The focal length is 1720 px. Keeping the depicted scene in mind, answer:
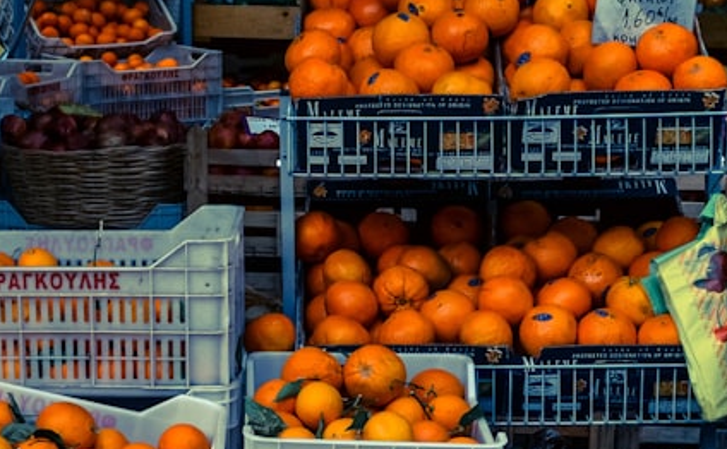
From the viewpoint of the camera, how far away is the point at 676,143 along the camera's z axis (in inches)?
194

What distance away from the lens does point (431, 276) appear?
17.4ft

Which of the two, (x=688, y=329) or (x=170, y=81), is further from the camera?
(x=170, y=81)

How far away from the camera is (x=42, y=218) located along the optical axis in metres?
6.45

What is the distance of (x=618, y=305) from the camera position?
5.13 metres

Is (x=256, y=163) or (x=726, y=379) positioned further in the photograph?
(x=256, y=163)

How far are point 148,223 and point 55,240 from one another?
1493mm

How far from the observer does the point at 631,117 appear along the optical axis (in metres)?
4.87

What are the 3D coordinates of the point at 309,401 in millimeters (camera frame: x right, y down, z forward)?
(-132, 438, 4255)

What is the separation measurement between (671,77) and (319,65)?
0.99 meters

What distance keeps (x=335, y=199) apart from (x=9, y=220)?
5.78ft

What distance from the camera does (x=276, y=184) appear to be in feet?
19.9

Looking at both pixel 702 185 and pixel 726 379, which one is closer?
pixel 726 379

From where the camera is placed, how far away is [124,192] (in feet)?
20.6

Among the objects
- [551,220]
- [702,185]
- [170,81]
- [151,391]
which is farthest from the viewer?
[170,81]

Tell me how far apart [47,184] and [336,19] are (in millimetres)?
1528

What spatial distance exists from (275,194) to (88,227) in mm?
803

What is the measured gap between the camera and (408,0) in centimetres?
529

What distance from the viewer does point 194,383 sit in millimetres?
4563

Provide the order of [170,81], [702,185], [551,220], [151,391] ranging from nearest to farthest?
[151,391] < [551,220] < [702,185] < [170,81]

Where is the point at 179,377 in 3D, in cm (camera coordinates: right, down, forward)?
(-49, 41, 456)

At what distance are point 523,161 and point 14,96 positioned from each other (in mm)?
3447

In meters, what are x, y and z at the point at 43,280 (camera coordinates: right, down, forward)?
(-0.85, 0.15, 4.51)
